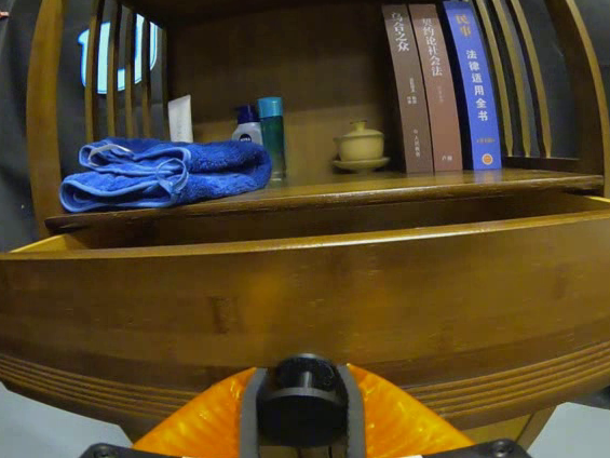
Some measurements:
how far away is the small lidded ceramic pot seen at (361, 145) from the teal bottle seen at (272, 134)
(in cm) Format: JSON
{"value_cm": 13.3}

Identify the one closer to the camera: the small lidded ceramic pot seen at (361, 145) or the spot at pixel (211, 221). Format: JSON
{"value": "spot at pixel (211, 221)"}

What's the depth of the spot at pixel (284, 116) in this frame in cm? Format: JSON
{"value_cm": 57.4}

